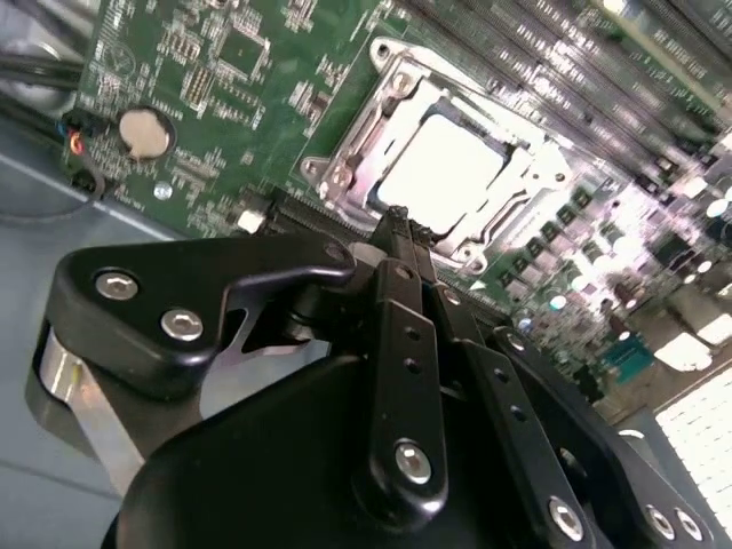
Input: Compute the norm of the vector from the spot at pixel 271,432 to the cpu at 440,173. Measure in cm.
Output: 14.8cm
Input: Quick one: depth of the spot at pixel 355,104? Measure in cm.
Output: 18.4cm
Input: Guess how far the cpu at 440,173 is from the lens. Measure in cm.
Output: 19.1cm
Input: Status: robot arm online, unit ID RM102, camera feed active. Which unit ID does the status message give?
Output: RM102
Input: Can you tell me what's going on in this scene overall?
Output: A black robotic gripper with metal screws reaches over a green circuit board. Near its fingertips is a shiny, brightly lit square chip held in a metal frame. Long dark slots and many small electronic components surround it.
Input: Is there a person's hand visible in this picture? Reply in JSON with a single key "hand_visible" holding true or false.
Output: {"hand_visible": false}
Input: The spot at pixel 36,375 nearer to the lens than the spot at pixel 220,195? Return a boolean.
Output: True
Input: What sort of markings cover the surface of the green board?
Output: It is covered in small, pale printed lines and markings among the tiny components.
